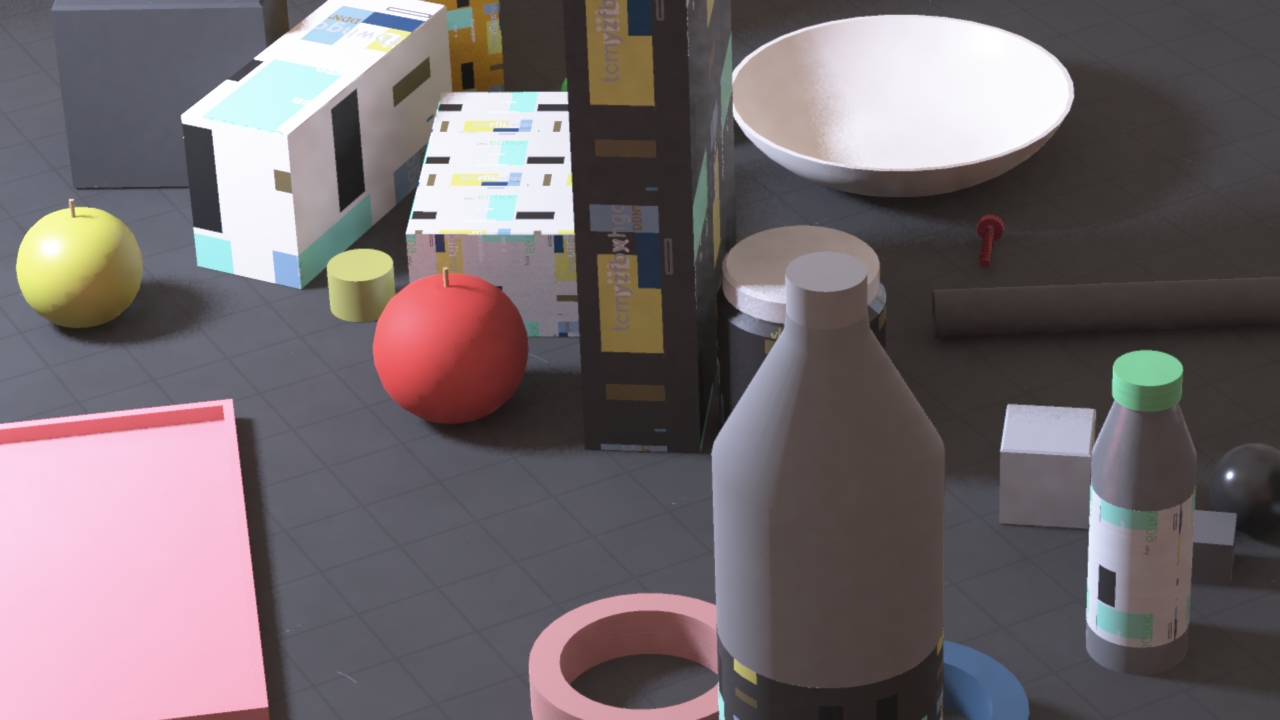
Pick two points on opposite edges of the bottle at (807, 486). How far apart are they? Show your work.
Actual size ≈ 8.6 cm
Endpoints: (713, 486), (944, 486)
Size in the image = 944 − 713 = 231 px
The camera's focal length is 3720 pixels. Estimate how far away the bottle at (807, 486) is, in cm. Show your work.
Depth = focal length × actual size / size in the image = 3720 × 8.6 / 231 = 138.5 cm
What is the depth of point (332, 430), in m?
1.874
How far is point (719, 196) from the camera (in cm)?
189.9
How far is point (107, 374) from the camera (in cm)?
192.9
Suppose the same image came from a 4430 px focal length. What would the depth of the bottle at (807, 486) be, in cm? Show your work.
Depth = focal length × actual size / size in the image = 4430 × 8.6 / 231 = 164.9 cm
